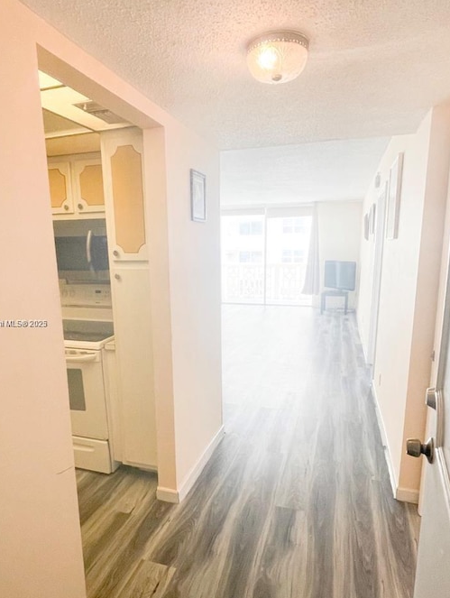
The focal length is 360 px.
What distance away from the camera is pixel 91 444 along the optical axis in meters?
2.35

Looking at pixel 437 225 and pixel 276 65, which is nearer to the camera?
pixel 276 65

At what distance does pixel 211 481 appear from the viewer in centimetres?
227

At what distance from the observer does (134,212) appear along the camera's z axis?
2.09m

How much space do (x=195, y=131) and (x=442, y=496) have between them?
208 centimetres

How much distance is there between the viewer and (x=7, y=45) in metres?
0.98

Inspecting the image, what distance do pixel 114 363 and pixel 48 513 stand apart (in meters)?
1.24

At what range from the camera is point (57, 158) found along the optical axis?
2371 mm

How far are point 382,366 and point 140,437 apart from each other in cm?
212

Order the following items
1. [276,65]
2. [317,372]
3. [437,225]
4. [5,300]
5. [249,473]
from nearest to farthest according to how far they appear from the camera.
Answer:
[5,300] → [276,65] → [437,225] → [249,473] → [317,372]

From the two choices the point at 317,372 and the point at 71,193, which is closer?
the point at 71,193

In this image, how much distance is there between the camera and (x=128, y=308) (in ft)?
7.18

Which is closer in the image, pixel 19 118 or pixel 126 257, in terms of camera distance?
pixel 19 118

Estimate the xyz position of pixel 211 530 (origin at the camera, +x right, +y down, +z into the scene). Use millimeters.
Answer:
(-73, 1249, 1838)

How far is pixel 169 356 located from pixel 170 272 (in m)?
0.46

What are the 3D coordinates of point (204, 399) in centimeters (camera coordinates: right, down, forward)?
(-15, 71, 246)

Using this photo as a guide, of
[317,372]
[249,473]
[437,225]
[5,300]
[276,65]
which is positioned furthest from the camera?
[317,372]

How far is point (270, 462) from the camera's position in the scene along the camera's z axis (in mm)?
2479

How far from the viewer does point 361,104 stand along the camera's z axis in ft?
5.84

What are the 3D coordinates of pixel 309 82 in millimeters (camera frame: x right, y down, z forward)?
(345, -878, 1542)

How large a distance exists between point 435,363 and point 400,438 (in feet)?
1.86

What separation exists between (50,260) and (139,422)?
149 cm

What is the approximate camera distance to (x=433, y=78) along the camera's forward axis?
1.53m
